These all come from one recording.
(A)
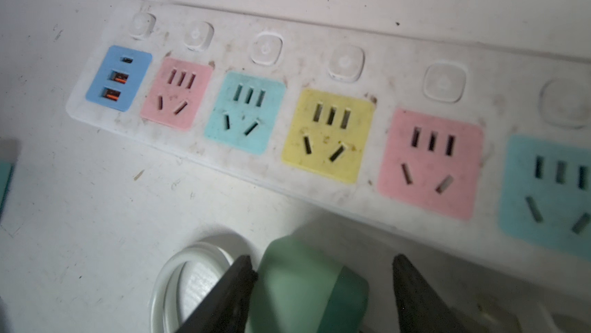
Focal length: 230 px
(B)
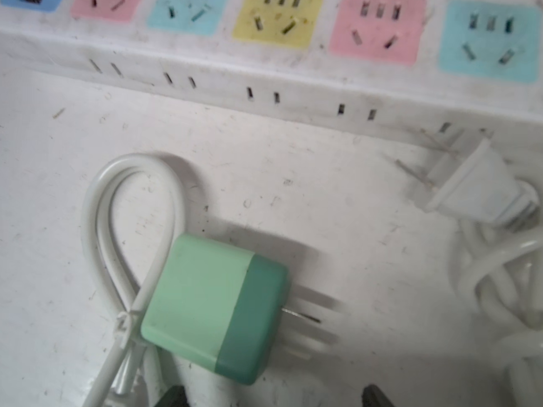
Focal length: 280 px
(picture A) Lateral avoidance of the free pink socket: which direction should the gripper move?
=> Left.
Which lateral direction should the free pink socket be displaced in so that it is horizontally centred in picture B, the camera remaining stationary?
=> Left.
